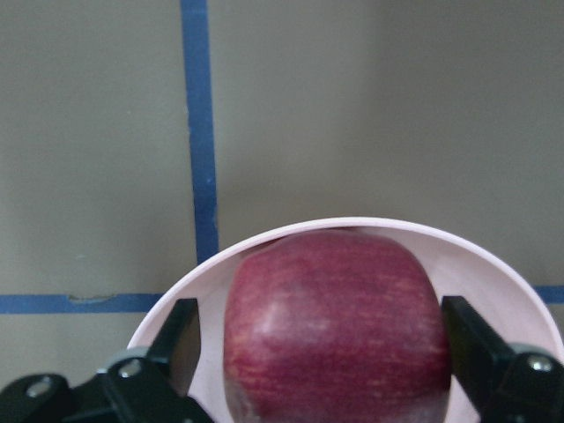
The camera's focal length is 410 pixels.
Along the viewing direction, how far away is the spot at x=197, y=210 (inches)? Estimated at 6.9 inches.
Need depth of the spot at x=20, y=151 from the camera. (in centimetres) The camera is 16.5 centimetres from the spot at x=20, y=151.
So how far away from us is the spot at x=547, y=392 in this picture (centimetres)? Its depth is about 8.9 centimetres.
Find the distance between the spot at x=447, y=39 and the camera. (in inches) Estimated at 6.2 inches.
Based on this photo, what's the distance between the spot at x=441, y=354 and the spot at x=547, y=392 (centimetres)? The distance is about 2.8 centimetres.
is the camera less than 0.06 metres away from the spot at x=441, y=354 nope
